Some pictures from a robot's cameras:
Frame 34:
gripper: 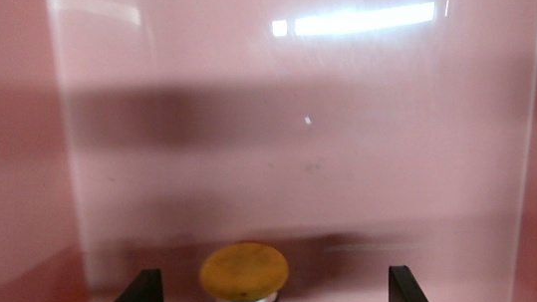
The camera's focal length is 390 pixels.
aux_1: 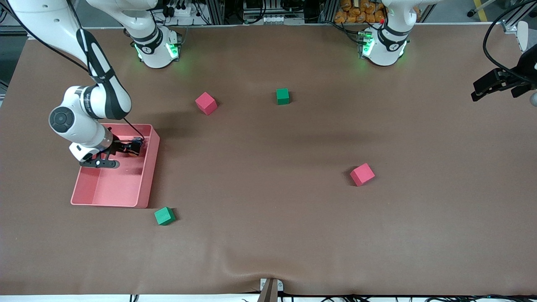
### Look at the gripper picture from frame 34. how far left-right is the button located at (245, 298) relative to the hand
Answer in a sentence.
Laterally, the button located at (245, 298) lies away from the gripper tips by 13 millimeters left.

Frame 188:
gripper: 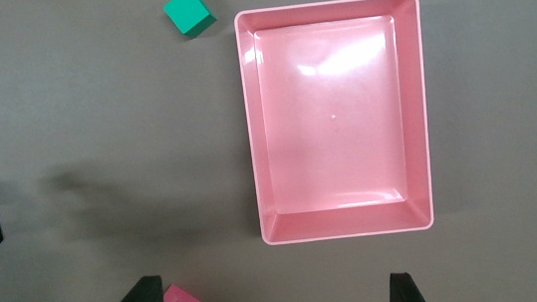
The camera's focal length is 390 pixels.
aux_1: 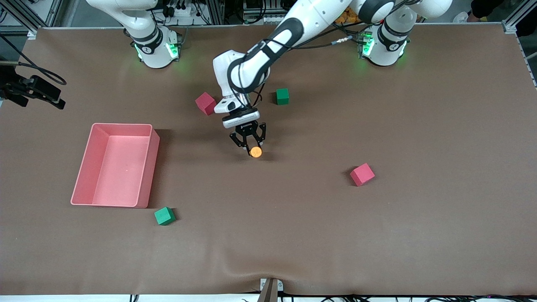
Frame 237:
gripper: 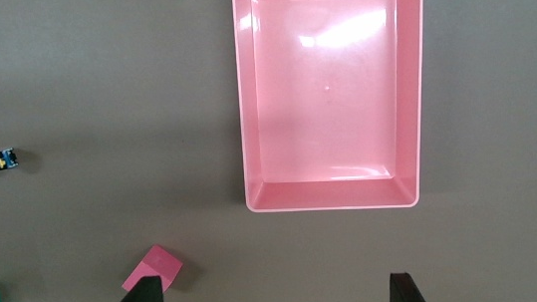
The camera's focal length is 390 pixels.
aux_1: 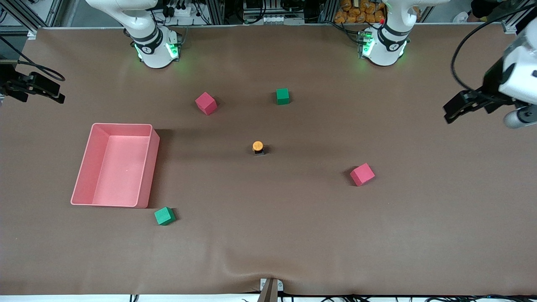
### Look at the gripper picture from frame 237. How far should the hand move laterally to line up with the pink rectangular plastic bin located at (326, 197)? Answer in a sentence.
The lateral move that lines the hand up with the pink rectangular plastic bin located at (326, 197) is 50 millimeters right.

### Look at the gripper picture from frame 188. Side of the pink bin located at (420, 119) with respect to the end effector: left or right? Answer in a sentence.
The side of the gripper that the pink bin located at (420, 119) is on is the right.

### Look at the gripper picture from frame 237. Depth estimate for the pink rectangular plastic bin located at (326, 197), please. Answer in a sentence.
The pink rectangular plastic bin located at (326, 197) lies at roughly 570 millimeters from the camera.

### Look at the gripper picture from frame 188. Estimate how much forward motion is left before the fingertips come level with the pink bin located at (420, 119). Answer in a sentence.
The approach-axis offset between the TCP and the pink bin located at (420, 119) is 369 millimeters.

